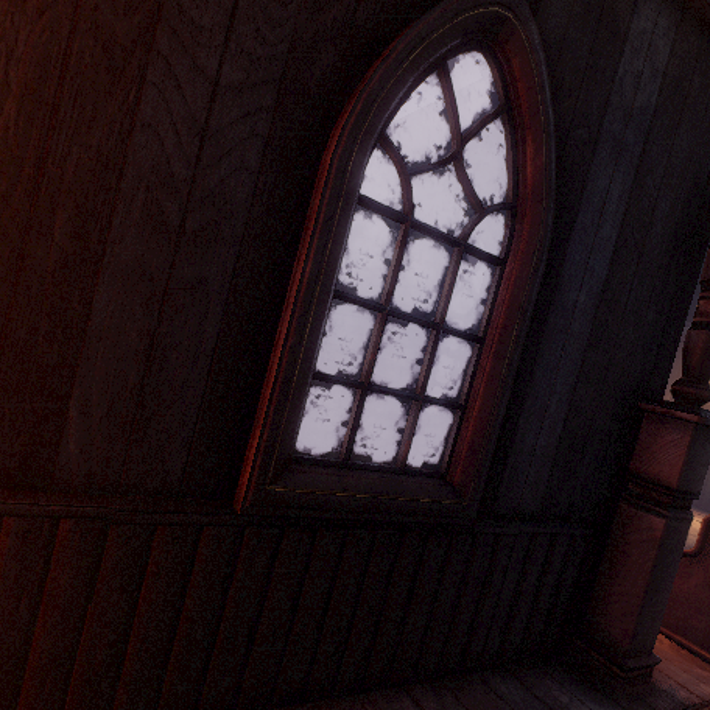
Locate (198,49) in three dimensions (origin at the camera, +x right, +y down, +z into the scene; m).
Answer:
(-0.49, -0.95, 1.59)

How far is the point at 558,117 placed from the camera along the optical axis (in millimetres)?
2388

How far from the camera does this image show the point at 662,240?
295cm

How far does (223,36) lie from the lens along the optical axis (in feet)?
5.32

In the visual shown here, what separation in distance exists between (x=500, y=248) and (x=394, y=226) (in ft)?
13.1

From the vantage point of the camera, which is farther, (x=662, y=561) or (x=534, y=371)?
(x=662, y=561)

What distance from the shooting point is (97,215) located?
152 cm

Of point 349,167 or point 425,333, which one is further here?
point 425,333

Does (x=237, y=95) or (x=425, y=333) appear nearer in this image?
(x=237, y=95)

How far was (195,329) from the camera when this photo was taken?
1701mm

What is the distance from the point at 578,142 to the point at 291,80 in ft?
4.95

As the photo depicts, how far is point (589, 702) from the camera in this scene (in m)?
2.63

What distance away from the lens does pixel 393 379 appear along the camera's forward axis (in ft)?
18.2

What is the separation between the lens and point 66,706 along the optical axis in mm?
1622

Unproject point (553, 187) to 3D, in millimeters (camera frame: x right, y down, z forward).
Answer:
(918, -769, 2324)

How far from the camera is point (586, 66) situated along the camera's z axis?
2428 millimetres

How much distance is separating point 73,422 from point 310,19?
1550 mm

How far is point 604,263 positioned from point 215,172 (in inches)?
82.8

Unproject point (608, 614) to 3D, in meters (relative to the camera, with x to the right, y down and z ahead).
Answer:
(1.50, 1.54, 2.89)

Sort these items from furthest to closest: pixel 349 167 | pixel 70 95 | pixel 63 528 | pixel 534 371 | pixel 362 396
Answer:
pixel 534 371, pixel 362 396, pixel 349 167, pixel 63 528, pixel 70 95

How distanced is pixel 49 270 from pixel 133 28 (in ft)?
2.45

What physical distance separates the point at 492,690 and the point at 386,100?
9.27 ft

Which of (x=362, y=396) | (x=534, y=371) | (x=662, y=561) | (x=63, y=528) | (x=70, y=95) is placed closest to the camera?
(x=70, y=95)
